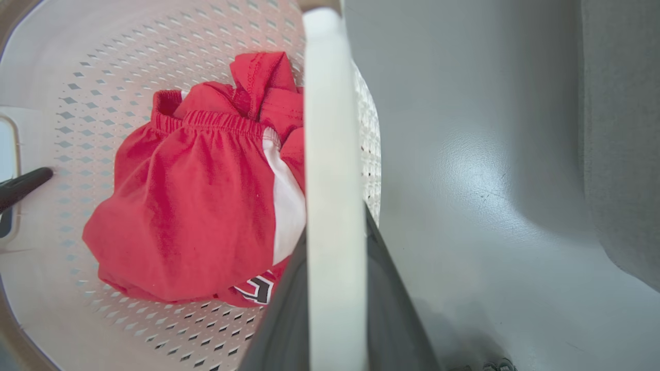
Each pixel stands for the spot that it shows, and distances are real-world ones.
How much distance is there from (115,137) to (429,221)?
26.9 cm

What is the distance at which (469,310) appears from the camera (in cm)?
18.2

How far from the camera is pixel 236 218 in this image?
0.138 metres

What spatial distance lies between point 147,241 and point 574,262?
0.263 meters

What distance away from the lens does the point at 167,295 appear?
142mm

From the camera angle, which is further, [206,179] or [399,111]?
[399,111]

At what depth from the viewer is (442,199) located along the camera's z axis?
7.21 inches

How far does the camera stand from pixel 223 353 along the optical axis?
0.162 metres

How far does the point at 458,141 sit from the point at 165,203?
0.192 metres

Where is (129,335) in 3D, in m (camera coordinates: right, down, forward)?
(-0.139, 0.104, 0.164)

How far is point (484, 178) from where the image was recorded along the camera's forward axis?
0.174 m

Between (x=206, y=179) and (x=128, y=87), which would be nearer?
(x=206, y=179)

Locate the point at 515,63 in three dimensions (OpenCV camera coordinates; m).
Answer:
(0.121, -0.080, 0.164)

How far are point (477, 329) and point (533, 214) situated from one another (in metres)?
0.093

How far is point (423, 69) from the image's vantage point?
0.600ft

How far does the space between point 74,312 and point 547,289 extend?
333mm

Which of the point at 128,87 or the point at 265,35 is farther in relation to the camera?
the point at 128,87

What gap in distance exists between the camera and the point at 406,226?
0.631 ft

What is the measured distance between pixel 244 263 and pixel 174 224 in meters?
0.046

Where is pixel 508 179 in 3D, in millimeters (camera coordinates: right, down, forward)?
(118, -3, 169)

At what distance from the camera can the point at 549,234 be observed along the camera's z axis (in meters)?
0.163
